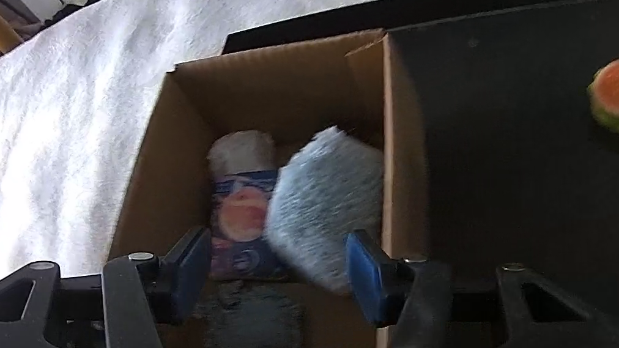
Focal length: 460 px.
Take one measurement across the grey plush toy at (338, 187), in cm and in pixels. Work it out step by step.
Physical span: about 6.9 cm
Edge pixels: (294, 269), (362, 143)
Span in the image = sqrt((362 - 294)^2 + (269 - 143)^2) = 143 px
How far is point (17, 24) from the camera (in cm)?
143.2
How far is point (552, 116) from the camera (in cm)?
26.2
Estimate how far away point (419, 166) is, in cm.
24.4
